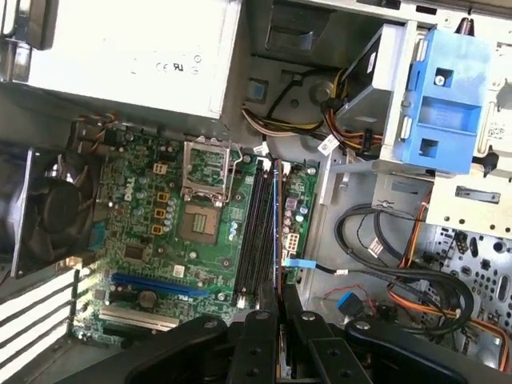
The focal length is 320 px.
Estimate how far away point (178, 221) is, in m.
0.35
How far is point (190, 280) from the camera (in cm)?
35.9
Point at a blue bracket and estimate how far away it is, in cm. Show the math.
Pixel: (443, 96)
Opposite edges: (430, 168), (456, 34)
Size in pixels = √((456 - 430)² + (168 - 34)²) = 136 px
True size ≈ 8.2 cm
Depth = focal length × true size / size in pixels = 320 × 8.2 / 136 = 19.3 cm
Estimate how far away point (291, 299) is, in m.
0.13
